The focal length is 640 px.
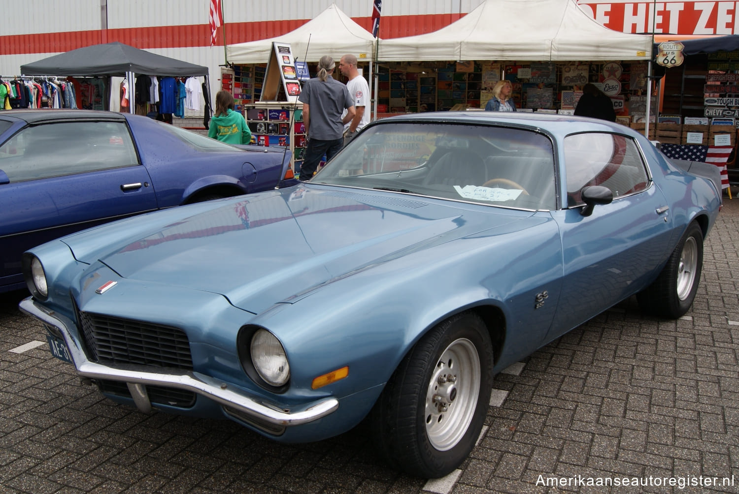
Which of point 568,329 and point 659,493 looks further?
point 568,329

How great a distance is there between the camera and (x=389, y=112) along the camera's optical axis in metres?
12.6

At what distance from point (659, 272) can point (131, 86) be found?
10.6 meters

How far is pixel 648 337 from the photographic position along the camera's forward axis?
13.5 ft

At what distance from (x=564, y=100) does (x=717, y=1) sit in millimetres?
4822

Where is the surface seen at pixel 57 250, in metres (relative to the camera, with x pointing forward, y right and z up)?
(2.93, -1.42, -0.01)

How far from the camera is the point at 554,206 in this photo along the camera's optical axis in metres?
3.13

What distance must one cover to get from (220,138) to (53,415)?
18.2ft

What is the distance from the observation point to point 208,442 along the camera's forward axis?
2.76m

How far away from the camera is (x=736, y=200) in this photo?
10359 millimetres

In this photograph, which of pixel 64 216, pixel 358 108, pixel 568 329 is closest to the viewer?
pixel 568 329

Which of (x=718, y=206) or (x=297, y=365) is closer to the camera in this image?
(x=297, y=365)

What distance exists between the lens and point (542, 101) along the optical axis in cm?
1155

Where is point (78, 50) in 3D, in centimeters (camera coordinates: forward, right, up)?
(1285, -583, 392)

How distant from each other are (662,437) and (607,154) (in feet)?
5.48

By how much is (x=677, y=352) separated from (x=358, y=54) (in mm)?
8079

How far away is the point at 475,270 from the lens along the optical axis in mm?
2521

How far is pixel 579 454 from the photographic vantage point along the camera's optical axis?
270 centimetres

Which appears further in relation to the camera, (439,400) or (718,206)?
(718,206)

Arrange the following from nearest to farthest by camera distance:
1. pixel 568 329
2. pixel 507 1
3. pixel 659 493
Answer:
pixel 659 493
pixel 568 329
pixel 507 1

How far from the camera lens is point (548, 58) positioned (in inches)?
384

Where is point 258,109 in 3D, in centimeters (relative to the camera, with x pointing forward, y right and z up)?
(955, -165, 205)

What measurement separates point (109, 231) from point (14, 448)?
3.49 ft
